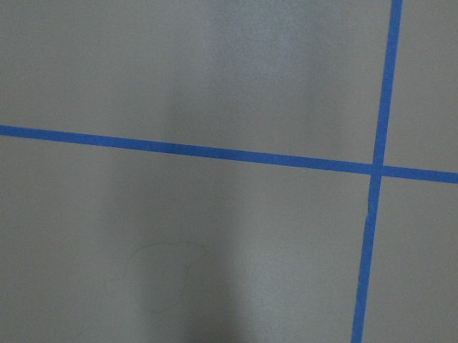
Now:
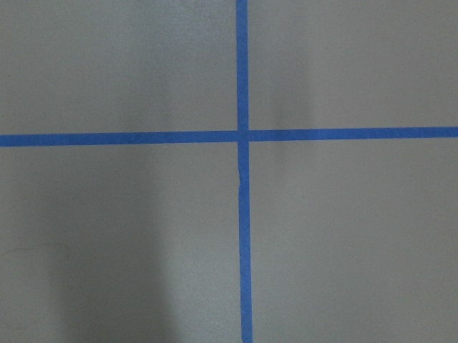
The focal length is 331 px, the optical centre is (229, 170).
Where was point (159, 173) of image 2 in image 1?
[295, 194]
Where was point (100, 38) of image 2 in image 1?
[260, 69]
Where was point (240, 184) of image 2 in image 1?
[368, 214]
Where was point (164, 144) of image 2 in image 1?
[303, 169]
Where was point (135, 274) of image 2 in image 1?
[260, 282]
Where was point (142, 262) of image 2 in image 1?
[268, 272]
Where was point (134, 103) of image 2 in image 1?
[282, 129]
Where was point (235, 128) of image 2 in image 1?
[371, 162]
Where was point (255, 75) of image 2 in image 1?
[396, 115]
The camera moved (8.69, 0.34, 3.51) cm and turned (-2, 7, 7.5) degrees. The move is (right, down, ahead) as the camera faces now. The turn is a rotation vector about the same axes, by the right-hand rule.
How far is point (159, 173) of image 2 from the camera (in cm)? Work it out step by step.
Match in image 1: (295, 194)
Lens distortion: small
Without the rotation = (295, 194) rotated by (2, -7, -7.5) degrees = (256, 176)
Shift in x = 256 − 159 = 97 px
Pixels from centre = 256 − 229 = 27 px
Depth = (focal length × move right − pixels from centre × move ahead) ÷ shift = (331 × 8.69 − 27 × 3.51) ÷ 97 = (2876.39 − 94.77) ÷ 97 = 2781.62 ÷ 97 = 28.7 cm
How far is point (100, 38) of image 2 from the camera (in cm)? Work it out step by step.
Match in image 1: (260, 69)
Lens distortion: small
Without the rotation = (260, 69) rotated by (2, -7, -7.5) degrees = (205, 56)
Shift in x = 205 − 100 = 105 px
Pixels from centre = 205 − 229 = -24 px
Depth = (focal length × move right − pixels from centre × move ahead) ÷ shift = (331 × 8.69 − (-24) × 3.51) ÷ 105 = (2876.39 − (-84.24)) ÷ 105 = 2960.63 ÷ 105 = 28.2 cm
